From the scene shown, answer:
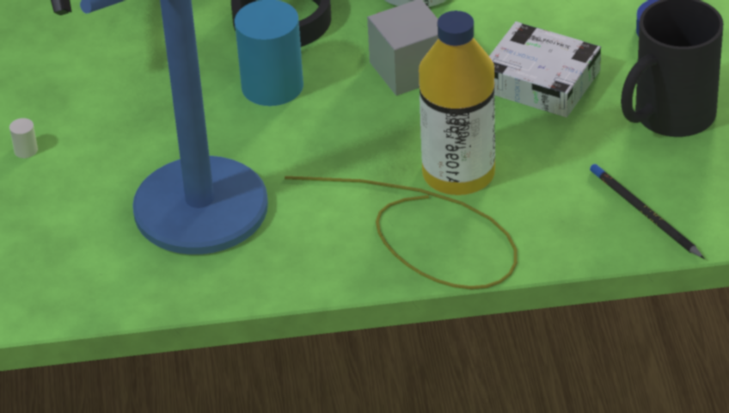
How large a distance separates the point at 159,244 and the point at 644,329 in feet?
4.412

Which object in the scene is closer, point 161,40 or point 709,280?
point 709,280

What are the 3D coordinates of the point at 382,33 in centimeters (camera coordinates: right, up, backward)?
(1.6, 15.4, -210.7)

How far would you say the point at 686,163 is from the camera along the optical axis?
6.708 feet

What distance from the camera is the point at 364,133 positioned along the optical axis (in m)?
2.091

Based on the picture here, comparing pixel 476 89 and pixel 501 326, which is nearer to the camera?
pixel 476 89

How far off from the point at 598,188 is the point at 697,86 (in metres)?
0.123

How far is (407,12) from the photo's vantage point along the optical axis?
212.7 cm

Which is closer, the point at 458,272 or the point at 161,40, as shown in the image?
the point at 458,272

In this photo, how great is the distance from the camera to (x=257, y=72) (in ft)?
6.889

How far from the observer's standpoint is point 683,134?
206.8 cm

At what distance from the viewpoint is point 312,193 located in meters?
2.037

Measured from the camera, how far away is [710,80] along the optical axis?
2039 mm

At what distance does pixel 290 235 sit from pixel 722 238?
361 millimetres

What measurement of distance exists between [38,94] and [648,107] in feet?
1.801

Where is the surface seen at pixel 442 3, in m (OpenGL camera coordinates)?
(0.072, 0.189, -2.215)

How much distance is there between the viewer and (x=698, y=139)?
2.067 meters
